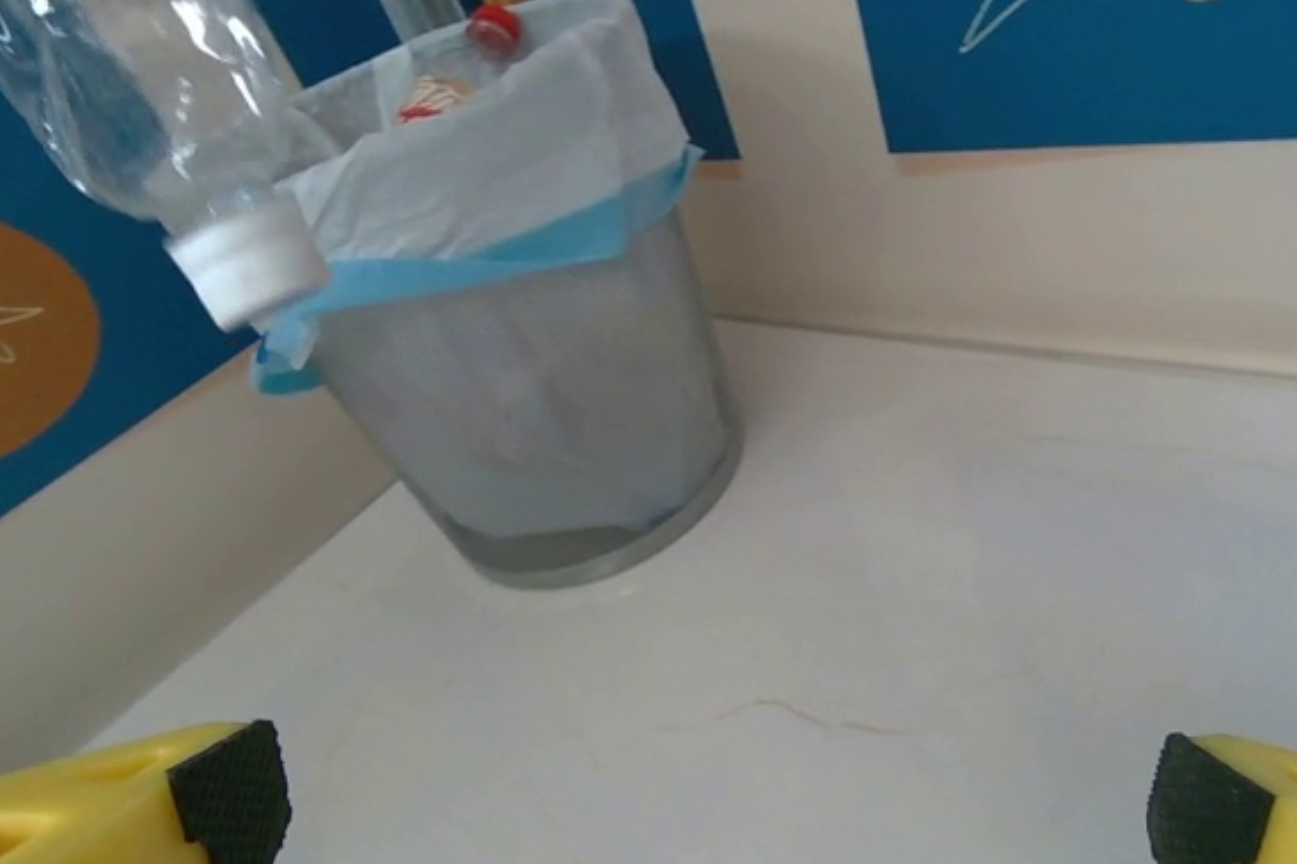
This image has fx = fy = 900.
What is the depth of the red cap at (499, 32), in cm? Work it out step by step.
True size ≈ 3.2 cm
Opposite edges: (472, 14), (518, 44)
Size in pixels = √((518 − 472)² + (44 − 14)²) = 55 px
Depth = focal length × true size ÷ size in pixels = 900 × 3.2 ÷ 55 = 52.4 cm
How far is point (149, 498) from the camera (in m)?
0.66
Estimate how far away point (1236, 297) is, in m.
0.50
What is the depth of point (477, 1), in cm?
71.9
